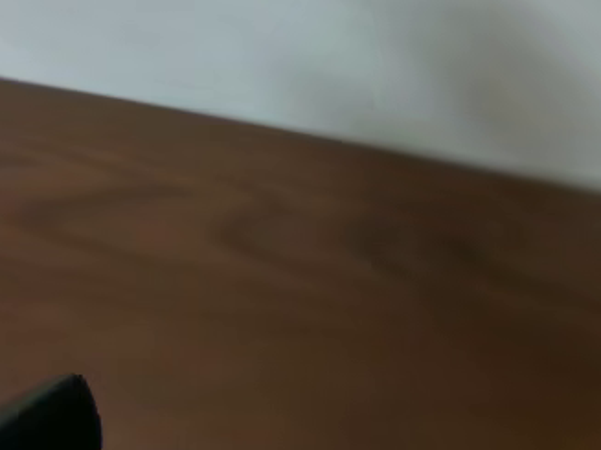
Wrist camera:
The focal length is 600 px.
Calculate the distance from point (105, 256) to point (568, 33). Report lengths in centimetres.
33.0 centimetres
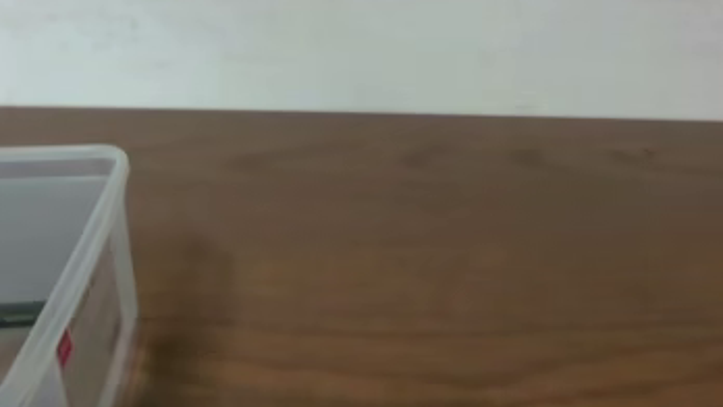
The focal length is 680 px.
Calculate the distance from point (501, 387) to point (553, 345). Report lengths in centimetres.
4.5 centimetres
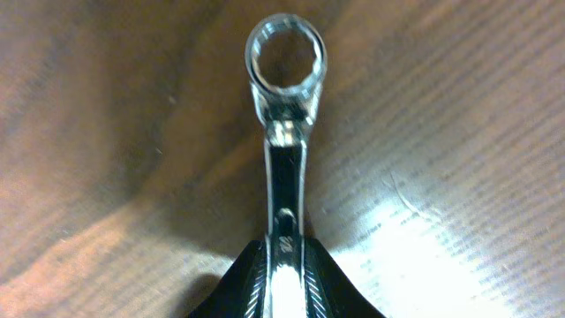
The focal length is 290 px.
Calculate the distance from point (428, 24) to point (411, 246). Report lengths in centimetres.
6.8 centimetres
